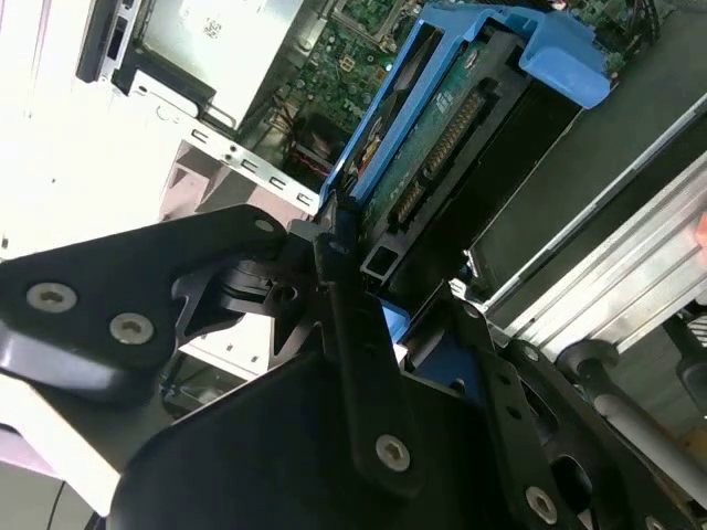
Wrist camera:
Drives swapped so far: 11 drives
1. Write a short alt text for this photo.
A black robotic gripper reaches toward a blue-framed part beside an open computer chassis.
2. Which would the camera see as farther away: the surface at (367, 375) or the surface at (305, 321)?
The surface at (305, 321)
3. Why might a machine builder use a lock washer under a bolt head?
It helps keep the bolt from loosening when the machine vibrates.
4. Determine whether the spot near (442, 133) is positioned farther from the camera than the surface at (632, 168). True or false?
False
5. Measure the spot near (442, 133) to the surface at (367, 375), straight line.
~2.6 in
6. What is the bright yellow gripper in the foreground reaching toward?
The gripper is black, not yellow; it's reaching toward a blue-framed part.
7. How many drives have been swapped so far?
11 drives have been swapped so far.
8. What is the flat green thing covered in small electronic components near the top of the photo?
A circuit board
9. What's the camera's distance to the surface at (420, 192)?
~4.6 in
